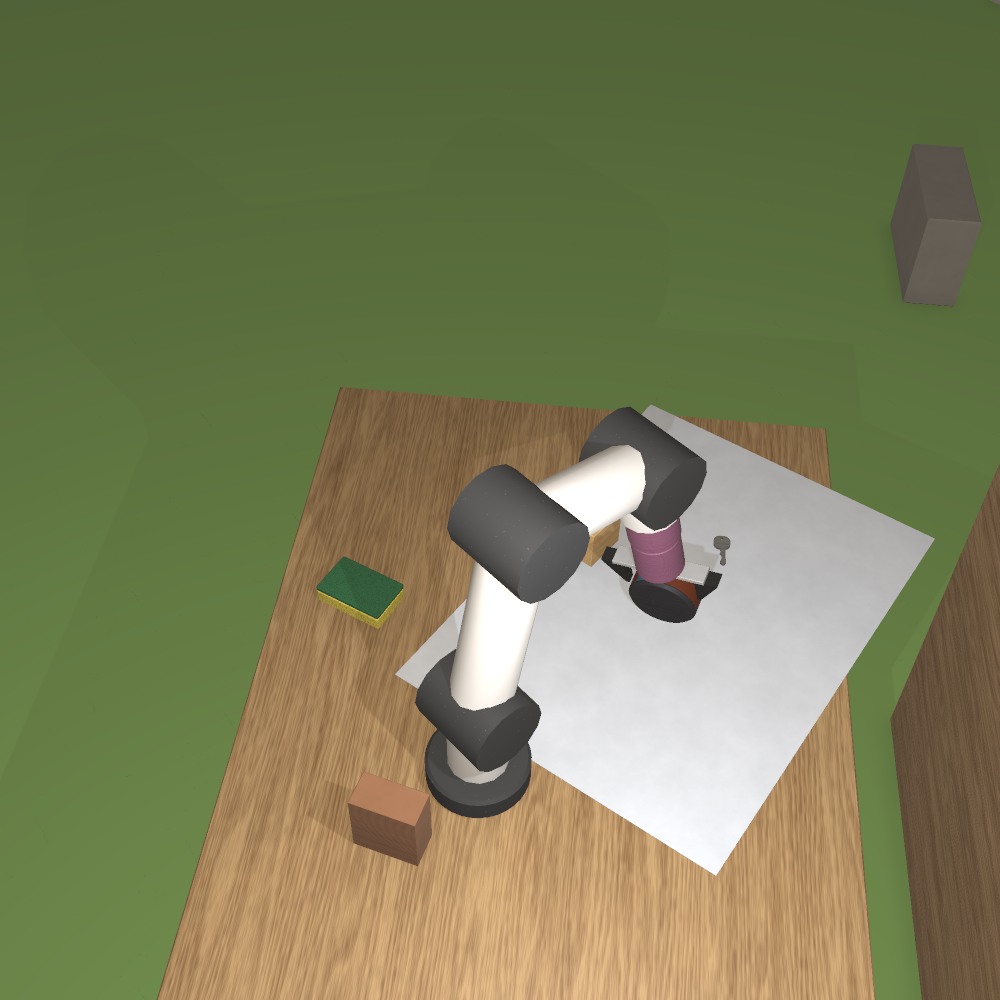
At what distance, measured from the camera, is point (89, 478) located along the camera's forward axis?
2775mm

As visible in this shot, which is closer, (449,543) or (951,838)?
(449,543)

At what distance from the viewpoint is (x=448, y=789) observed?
139.8 cm

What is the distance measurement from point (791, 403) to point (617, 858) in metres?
1.786

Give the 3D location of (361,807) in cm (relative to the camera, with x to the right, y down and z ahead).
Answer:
(-14.5, 32.1, 132.2)

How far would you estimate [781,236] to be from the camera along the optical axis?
3416 millimetres

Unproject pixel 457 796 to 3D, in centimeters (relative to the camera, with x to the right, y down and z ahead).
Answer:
(-4.7, 32.6, 139.2)

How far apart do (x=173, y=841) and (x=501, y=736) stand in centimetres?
109.5

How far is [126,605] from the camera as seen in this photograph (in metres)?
2.537

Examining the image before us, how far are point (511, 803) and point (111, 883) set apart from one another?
1031 mm

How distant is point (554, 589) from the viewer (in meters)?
1.206

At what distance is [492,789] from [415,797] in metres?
0.106

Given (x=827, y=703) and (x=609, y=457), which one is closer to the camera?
(x=609, y=457)

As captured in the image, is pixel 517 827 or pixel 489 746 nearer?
pixel 489 746

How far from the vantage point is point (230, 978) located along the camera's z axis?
4.226 ft

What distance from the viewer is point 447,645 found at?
5.165ft

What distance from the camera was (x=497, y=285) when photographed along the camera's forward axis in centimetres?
325.7

